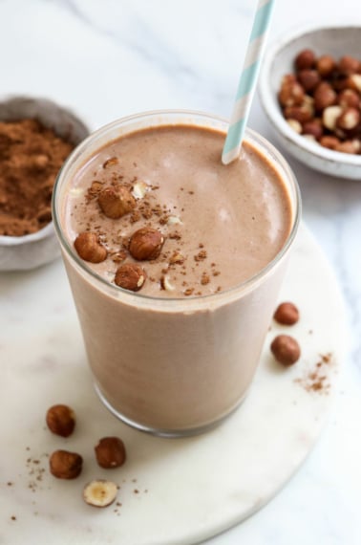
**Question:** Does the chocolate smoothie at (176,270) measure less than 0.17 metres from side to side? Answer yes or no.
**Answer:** Yes.

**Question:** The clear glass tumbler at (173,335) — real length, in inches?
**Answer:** 5 inches.

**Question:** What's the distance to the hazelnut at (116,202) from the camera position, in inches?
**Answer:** 17 inches.

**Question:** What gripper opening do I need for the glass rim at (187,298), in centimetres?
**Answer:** 9 centimetres.

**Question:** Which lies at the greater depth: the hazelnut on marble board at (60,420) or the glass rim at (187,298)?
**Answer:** The hazelnut on marble board.

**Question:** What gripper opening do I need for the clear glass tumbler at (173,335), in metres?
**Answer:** 0.07 metres.

